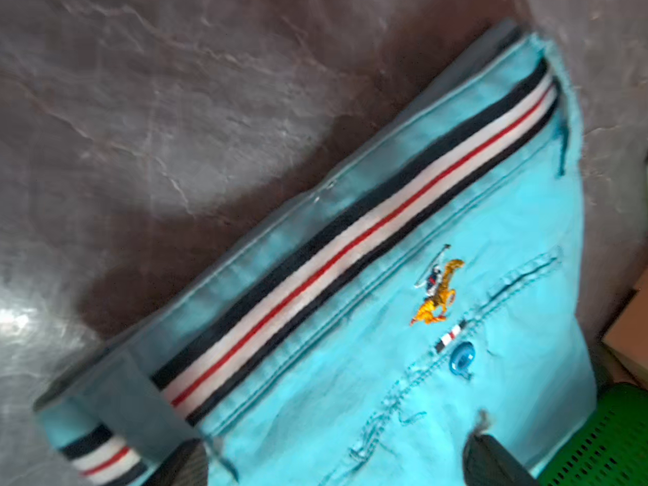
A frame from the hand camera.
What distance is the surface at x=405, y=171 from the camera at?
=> 11.1 centimeters from the camera.
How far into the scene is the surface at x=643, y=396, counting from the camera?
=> Estimated at 30.8 centimeters.
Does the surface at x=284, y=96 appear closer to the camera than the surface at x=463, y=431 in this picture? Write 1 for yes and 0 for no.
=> 1
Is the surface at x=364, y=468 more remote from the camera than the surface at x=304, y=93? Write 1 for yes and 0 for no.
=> 1
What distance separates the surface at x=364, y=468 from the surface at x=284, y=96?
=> approx 15.4 centimeters
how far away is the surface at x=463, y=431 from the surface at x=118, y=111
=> That's roughly 21.4 centimeters.
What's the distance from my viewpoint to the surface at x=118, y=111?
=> It's roughly 9.4 centimeters from the lens.
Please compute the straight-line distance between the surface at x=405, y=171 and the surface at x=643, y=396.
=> Roughly 37.3 centimeters in a straight line.
